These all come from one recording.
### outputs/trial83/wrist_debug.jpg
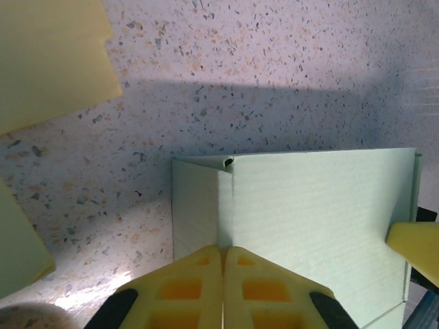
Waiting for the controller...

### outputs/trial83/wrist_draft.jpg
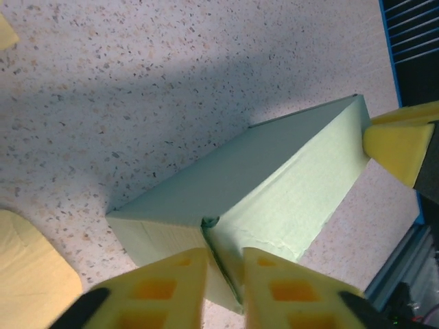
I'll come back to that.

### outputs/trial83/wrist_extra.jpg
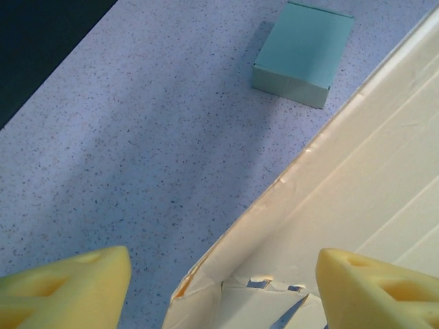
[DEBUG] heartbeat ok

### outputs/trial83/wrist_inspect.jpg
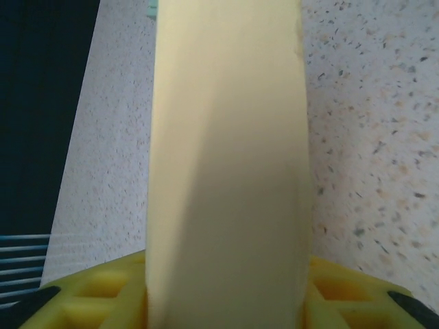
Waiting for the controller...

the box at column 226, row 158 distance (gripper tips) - 1.8 inches
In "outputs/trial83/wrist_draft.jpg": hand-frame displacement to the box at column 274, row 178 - 0.8 inches right, 0.7 inches up, 1.0 inches forward
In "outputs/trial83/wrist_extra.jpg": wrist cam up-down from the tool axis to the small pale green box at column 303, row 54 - 1.7 inches up
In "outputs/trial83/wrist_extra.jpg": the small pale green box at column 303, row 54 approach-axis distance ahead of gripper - 12.7 inches
